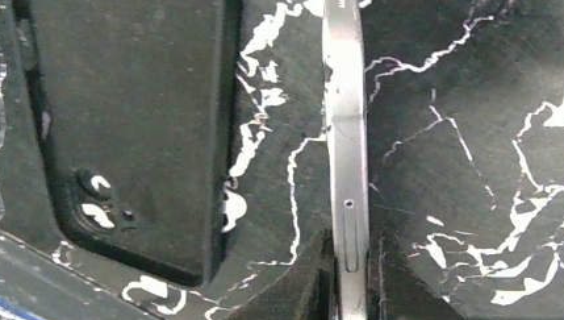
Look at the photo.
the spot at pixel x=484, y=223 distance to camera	19.1 cm
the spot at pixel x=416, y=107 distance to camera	17.6 cm
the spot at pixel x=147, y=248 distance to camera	27.2 cm
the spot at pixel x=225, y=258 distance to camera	25.7 cm
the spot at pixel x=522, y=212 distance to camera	18.3 cm
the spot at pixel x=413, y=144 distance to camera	18.4 cm
